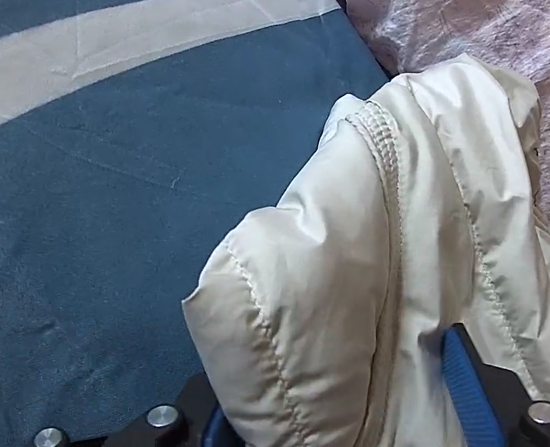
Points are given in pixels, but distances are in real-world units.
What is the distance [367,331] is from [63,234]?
8.4 cm

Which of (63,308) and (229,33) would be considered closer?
(63,308)

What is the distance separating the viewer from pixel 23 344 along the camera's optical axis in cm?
8.4

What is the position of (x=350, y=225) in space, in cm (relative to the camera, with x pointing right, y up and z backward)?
(1.8, -0.1, -9.9)

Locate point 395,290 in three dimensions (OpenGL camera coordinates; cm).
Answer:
(3.3, -1.9, -10.9)

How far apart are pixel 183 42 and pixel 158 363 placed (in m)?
0.121

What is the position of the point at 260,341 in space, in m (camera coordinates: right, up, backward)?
(-0.003, -0.024, -0.082)

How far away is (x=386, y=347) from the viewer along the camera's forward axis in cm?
10.5

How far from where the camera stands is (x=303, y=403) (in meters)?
0.084

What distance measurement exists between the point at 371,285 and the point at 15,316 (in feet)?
0.297

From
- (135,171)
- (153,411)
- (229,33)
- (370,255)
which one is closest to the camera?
(153,411)

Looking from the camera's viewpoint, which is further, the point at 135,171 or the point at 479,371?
the point at 135,171

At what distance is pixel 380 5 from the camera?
0.836 feet

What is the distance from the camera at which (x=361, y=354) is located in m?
0.095

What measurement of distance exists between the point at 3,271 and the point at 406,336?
0.357 ft

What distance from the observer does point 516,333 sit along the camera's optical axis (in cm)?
11.4

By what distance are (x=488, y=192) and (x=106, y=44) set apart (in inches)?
5.53

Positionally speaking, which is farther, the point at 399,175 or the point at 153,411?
the point at 399,175

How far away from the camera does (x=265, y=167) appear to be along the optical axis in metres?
0.169

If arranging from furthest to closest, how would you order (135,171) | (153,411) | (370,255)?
(135,171)
(370,255)
(153,411)

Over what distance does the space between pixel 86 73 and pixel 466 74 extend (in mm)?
141

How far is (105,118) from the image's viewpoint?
0.396 feet

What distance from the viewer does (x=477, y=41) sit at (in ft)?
0.796
